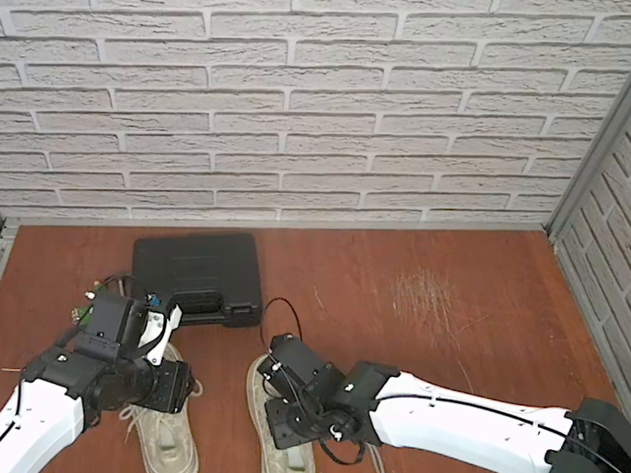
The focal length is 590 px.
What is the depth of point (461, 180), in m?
1.186
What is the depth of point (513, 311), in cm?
110.1
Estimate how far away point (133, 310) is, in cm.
66.5
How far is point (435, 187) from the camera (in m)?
1.204
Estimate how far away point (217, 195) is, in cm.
121.8
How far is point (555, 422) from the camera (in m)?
0.496
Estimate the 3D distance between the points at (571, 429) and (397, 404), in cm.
15.4
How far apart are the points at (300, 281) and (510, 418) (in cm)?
65.6
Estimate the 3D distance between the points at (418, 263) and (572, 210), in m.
0.339
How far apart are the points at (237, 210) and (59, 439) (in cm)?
78.0
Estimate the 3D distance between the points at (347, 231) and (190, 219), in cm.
33.3
